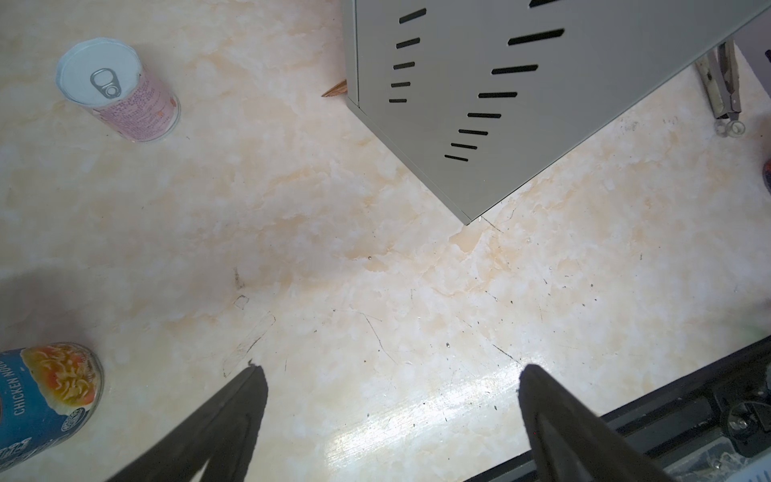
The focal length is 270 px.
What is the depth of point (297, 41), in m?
0.364
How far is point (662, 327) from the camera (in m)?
0.325
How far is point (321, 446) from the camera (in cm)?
26.6
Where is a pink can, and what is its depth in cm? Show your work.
Pixel: (103, 77)
Edges: (99, 118), (140, 60)
Size in the image = √((140 − 99)² + (118 − 60)²) = 71 px
Real size ≈ 6.8 cm
Distance from the camera = focal length × real size / size in the image = 270 × 6.8 / 71 = 25.9 cm
